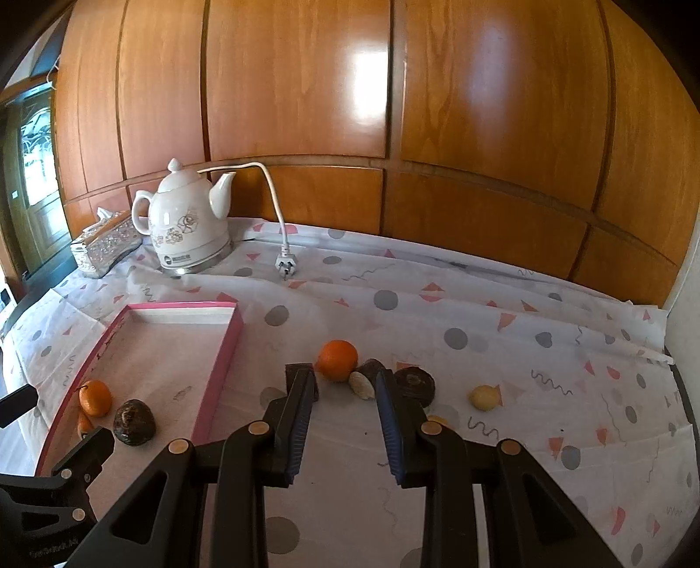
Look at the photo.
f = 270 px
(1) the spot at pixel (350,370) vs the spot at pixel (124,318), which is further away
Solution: The spot at pixel (124,318).
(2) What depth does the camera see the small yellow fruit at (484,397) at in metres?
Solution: The small yellow fruit at (484,397) sits about 0.219 m away.
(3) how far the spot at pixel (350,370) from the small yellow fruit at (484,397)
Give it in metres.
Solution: My estimate is 0.130 m.
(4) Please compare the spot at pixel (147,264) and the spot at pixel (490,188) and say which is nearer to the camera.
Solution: That would be the spot at pixel (490,188).
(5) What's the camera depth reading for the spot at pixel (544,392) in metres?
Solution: 0.234 m.
